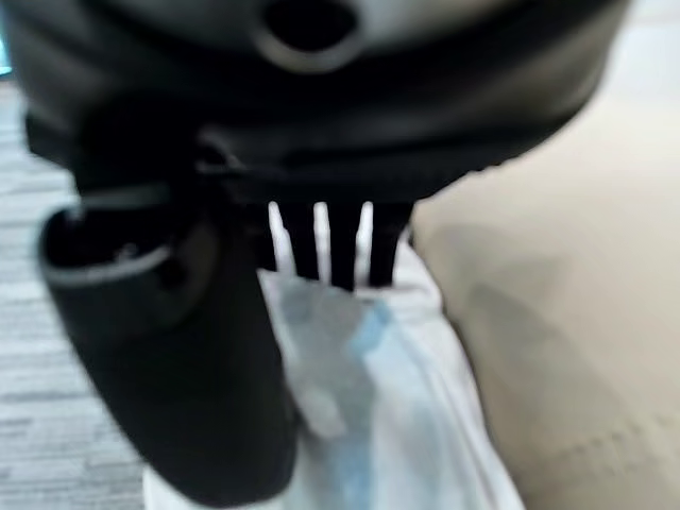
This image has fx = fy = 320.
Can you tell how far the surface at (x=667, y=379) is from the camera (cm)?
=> Approximately 6.9 centimetres.
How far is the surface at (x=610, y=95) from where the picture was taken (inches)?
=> Maybe 5.6 inches.
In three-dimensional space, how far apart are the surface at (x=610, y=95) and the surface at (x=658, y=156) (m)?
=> Estimated: 0.045 metres.
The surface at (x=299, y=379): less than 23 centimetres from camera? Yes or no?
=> Yes.
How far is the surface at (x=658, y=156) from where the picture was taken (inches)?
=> The camera is 4.6 inches from the surface at (x=658, y=156).
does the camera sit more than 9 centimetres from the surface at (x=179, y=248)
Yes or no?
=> No.
